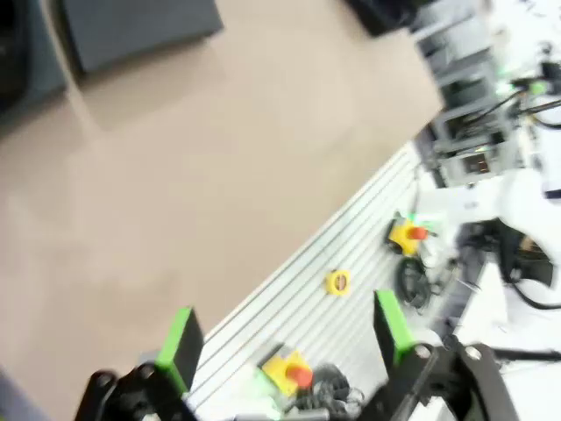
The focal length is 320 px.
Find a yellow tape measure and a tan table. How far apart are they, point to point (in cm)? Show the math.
Yellow tape measure: pixel (339, 281), depth ≈ 72.3 cm
Tan table: pixel (176, 194), depth ≈ 41.3 cm
Gap across the image ≈ 32.9 cm
Depth gap = 72.3 - 41.3 = 31.0 cm
Straight-line distance = sqrt(gap across the image^2 + depth gap^2) = sqrt(32.9^2 + 31.0^2) = 45.2 cm
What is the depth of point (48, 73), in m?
0.262
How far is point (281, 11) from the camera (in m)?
0.551
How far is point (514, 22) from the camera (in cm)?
221.9
